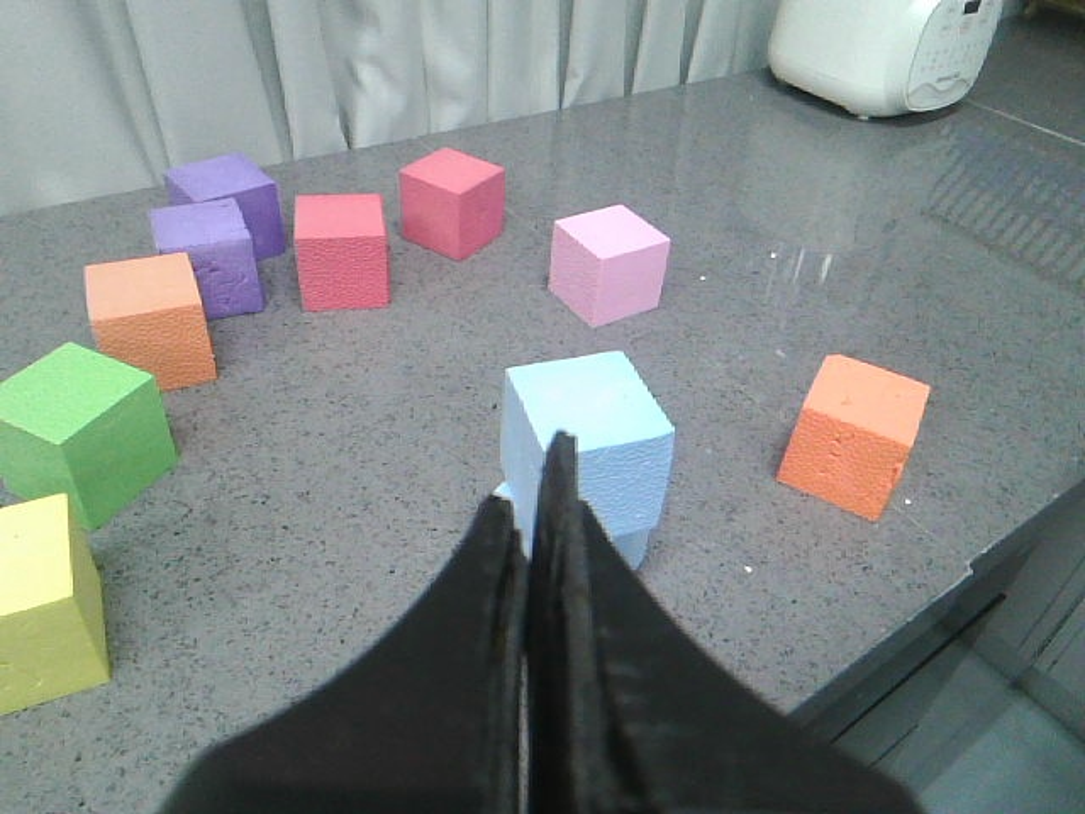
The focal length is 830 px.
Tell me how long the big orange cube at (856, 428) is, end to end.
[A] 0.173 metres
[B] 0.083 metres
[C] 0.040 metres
[B] 0.083 metres

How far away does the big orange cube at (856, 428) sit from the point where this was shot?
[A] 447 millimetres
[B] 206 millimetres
[A] 447 millimetres

